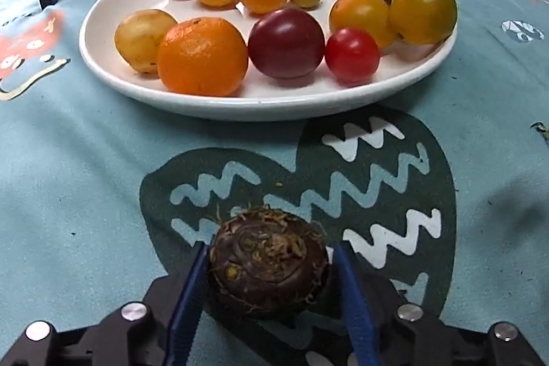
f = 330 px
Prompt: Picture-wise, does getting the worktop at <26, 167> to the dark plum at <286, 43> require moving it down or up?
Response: up

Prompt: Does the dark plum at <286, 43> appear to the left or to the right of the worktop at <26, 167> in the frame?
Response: right

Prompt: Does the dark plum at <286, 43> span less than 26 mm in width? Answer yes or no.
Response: no

